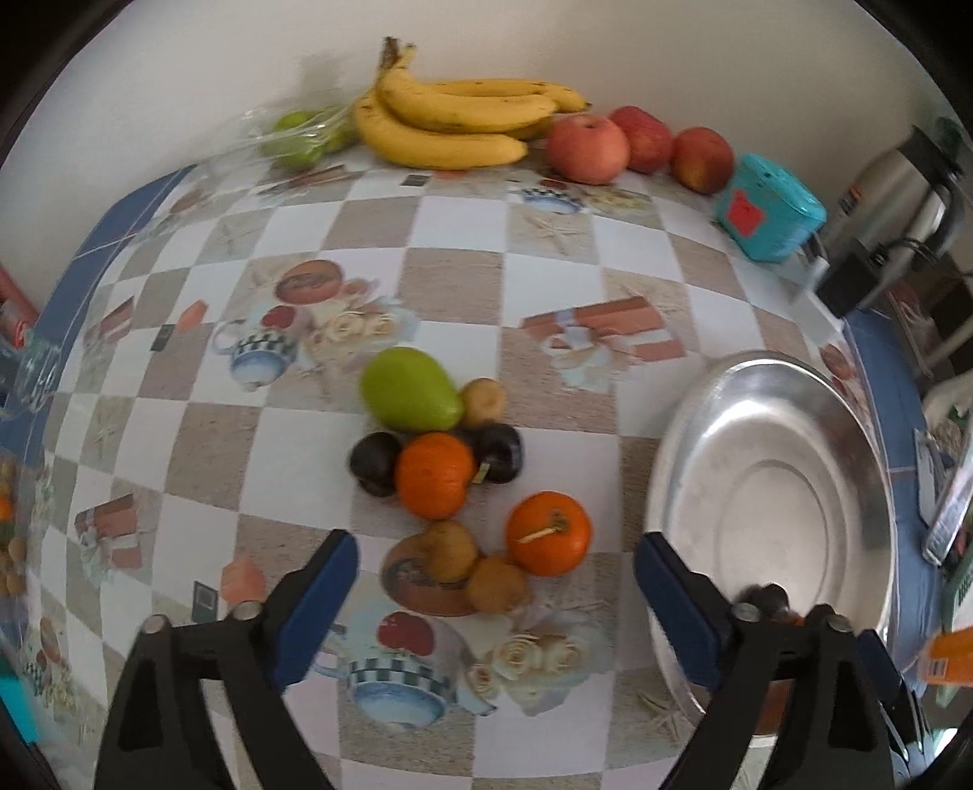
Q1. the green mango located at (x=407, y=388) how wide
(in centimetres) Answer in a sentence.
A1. From the image, the width of the green mango located at (x=407, y=388) is estimated at 3.8 cm.

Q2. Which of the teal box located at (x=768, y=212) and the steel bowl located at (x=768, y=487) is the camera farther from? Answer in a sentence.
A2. Ranking the teal box located at (x=768, y=212) and the steel bowl located at (x=768, y=487) by depth, the farther comes out as the teal box.

